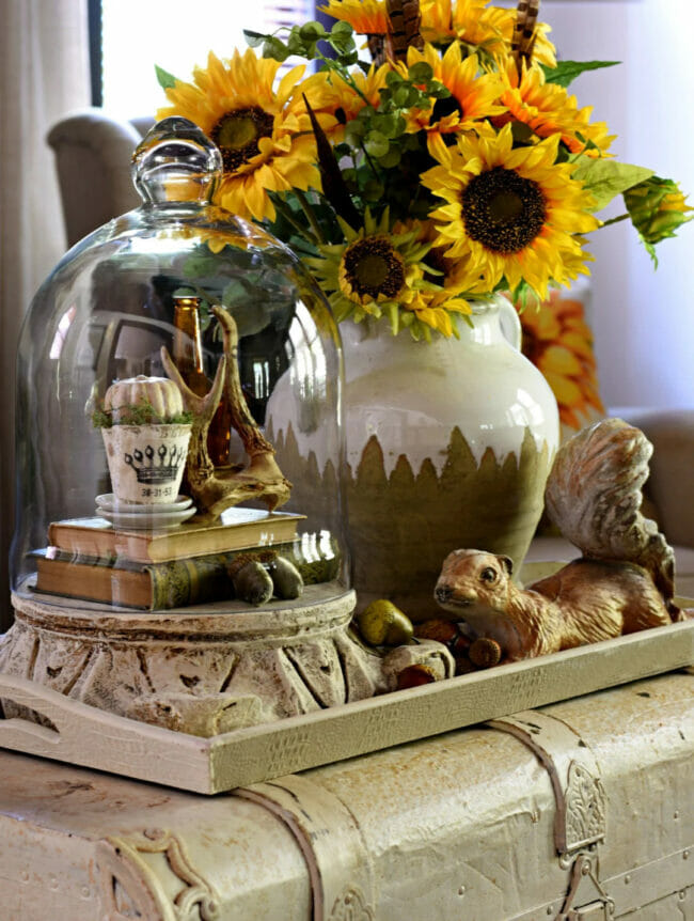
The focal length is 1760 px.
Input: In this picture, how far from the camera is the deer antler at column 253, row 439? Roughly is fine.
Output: 123 cm
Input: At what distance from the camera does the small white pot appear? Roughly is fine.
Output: 115 cm
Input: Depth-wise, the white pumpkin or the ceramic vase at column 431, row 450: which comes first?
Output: the white pumpkin
